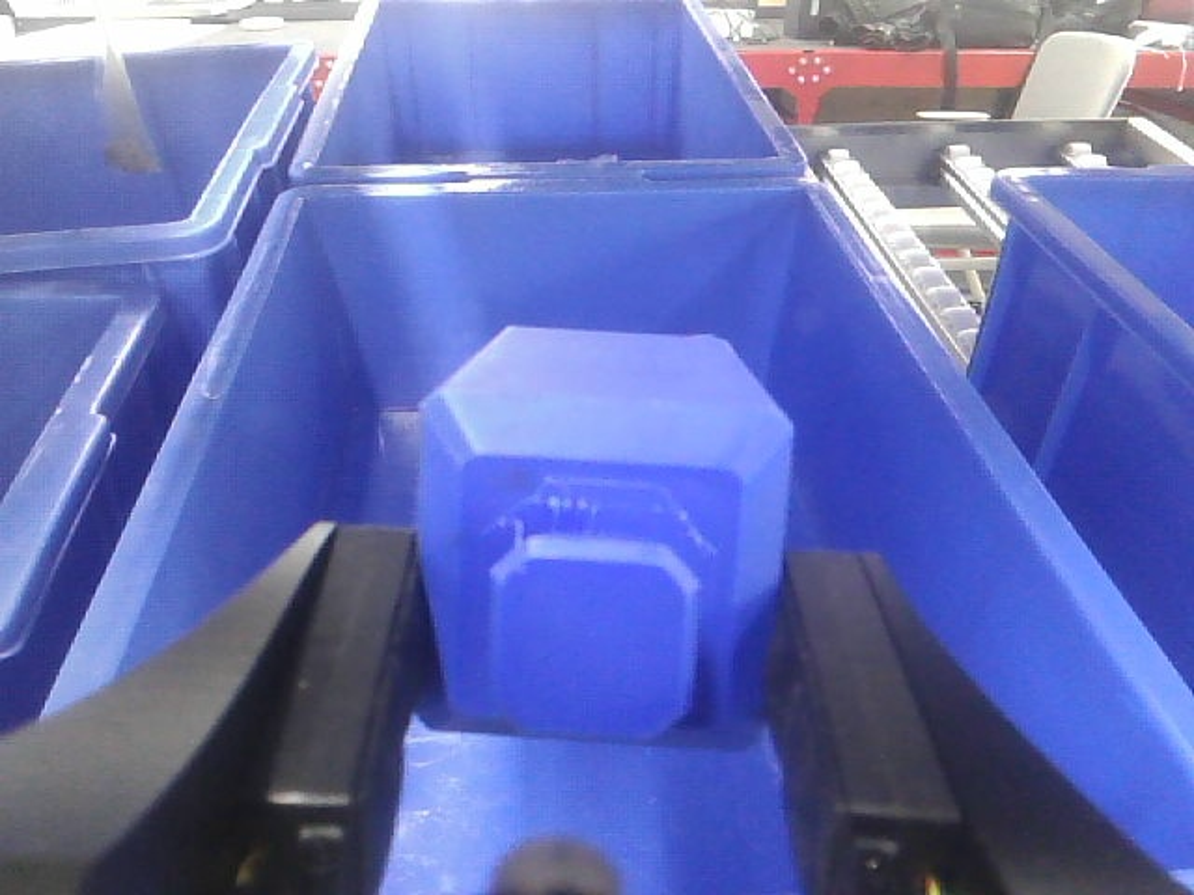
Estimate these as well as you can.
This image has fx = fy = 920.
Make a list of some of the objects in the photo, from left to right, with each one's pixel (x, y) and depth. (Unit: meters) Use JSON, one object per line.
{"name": "blue plastic bin", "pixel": [81, 418], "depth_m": 0.399}
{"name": "blue plastic bin", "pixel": [222, 123], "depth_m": 0.772}
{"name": "blue plastic bin", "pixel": [351, 304], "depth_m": 0.615}
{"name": "blue plastic bin", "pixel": [418, 90], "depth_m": 1.002}
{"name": "blue plastic bin", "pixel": [1084, 353], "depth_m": 0.533}

